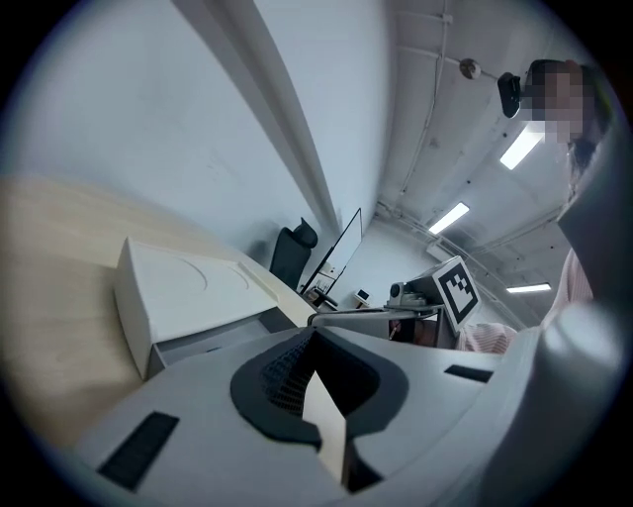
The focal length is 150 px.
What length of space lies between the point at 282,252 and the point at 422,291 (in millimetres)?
944

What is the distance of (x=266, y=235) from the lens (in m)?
1.13

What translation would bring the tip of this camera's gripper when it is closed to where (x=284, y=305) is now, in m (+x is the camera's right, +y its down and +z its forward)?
(-0.108, 0.131, 0.364)

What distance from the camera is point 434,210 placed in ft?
8.75

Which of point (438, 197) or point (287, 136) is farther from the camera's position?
point (438, 197)

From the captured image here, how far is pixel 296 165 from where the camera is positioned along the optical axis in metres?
0.96

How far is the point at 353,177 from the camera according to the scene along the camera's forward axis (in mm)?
1475

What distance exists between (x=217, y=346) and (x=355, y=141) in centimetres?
150.2

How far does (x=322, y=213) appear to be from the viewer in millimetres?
1700

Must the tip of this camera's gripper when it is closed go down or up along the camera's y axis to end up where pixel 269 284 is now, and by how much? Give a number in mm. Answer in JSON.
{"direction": "down", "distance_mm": 85}

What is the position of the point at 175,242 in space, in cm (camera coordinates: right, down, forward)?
(-40.2, -2.3, 34.0)

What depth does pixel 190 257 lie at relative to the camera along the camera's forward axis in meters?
0.21

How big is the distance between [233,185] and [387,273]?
3.89m

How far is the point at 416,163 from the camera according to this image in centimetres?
206.3

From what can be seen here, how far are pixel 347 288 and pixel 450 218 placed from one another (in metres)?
2.79

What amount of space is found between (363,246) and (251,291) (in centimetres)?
400.2

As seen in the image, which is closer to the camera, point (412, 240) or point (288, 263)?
point (288, 263)

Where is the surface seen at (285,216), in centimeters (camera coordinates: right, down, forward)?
(-23.8, -27.6, 118.8)

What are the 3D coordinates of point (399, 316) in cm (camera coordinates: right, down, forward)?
(7.9, 6.2, 12.2)

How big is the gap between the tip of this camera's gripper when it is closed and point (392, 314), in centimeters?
6.8

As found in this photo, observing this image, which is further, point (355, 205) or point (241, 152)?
point (355, 205)

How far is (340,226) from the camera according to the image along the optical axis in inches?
77.63

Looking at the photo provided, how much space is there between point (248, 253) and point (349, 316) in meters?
1.08

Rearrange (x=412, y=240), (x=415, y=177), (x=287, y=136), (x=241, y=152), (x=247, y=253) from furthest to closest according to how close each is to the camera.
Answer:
(x=412, y=240) → (x=415, y=177) → (x=247, y=253) → (x=287, y=136) → (x=241, y=152)

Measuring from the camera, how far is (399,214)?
327.3 cm

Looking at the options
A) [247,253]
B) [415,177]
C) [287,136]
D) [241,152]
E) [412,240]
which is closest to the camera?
[241,152]

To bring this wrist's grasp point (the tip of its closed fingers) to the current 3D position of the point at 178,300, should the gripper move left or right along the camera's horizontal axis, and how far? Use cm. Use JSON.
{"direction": "left", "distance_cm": 15.3}
